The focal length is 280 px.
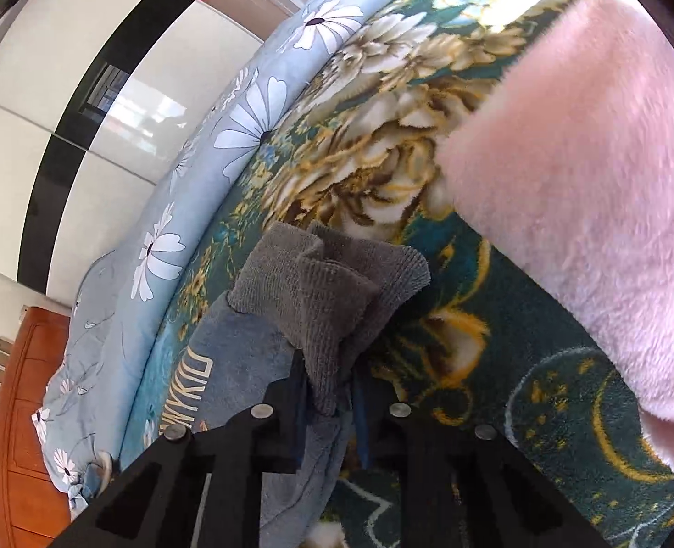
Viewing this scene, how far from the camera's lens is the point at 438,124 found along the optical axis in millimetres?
157

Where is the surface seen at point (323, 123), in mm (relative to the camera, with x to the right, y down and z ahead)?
(-12, -157, 264)

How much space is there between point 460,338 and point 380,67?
281 mm

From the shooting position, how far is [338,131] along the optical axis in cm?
23.6

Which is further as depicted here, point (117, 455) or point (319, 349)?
point (117, 455)

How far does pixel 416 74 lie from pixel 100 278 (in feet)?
4.83

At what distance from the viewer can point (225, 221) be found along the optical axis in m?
0.34

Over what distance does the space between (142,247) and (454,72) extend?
2.067 ft

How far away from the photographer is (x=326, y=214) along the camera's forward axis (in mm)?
200

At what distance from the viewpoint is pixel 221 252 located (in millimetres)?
318

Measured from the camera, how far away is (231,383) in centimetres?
15.7

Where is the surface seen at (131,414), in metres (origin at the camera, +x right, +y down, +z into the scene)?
(-0.461, 0.314, 0.450)

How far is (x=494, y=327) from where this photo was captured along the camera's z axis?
98mm

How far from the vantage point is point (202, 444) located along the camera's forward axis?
6.4 cm

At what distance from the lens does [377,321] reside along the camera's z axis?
11.4 centimetres

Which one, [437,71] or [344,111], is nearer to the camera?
[437,71]

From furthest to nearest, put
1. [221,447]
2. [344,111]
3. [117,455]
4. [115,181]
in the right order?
[115,181] > [117,455] > [344,111] > [221,447]

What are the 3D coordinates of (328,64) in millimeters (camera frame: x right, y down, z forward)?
(-9, -317, 340)

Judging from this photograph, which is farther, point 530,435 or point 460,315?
point 460,315

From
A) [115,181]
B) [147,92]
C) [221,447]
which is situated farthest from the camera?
[115,181]

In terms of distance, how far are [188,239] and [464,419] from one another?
1.317 feet

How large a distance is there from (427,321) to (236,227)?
260 mm

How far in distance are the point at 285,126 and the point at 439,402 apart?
360mm
